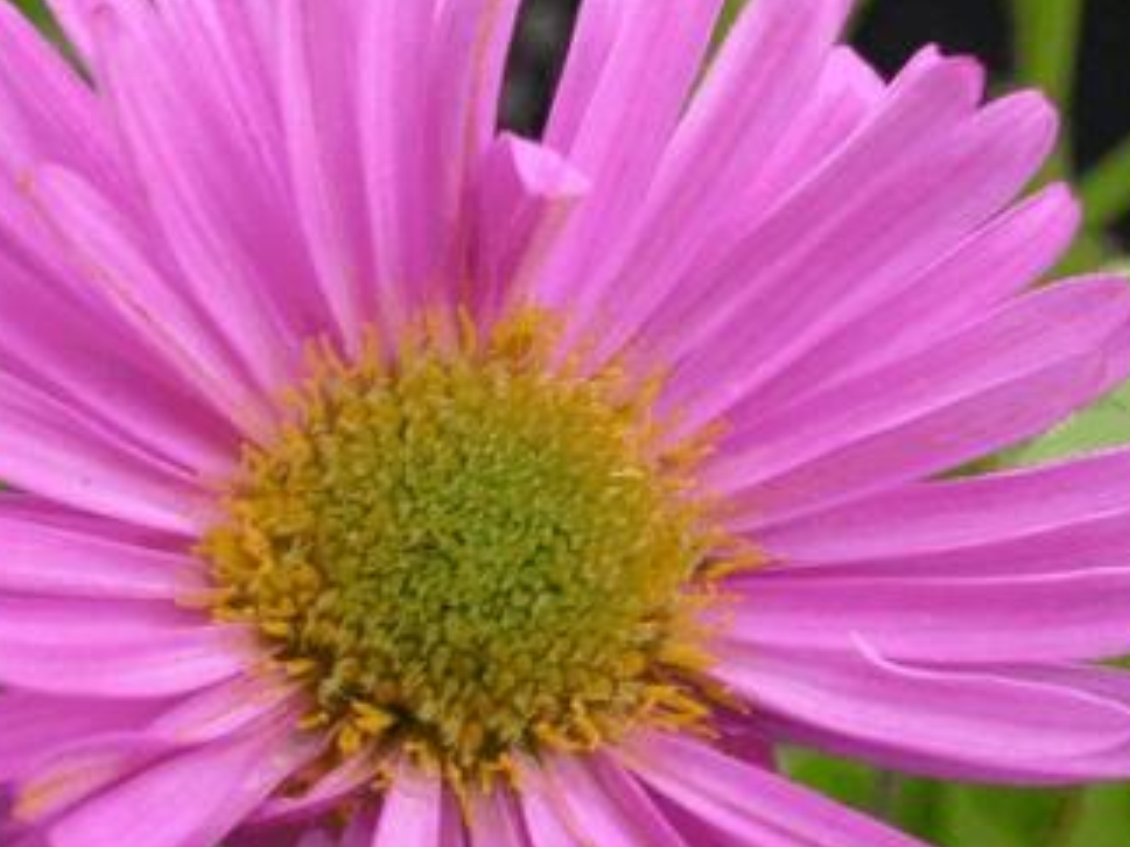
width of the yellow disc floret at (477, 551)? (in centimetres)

approximately 1.4 centimetres

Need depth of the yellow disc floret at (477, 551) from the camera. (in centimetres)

approximately 11.3 centimetres

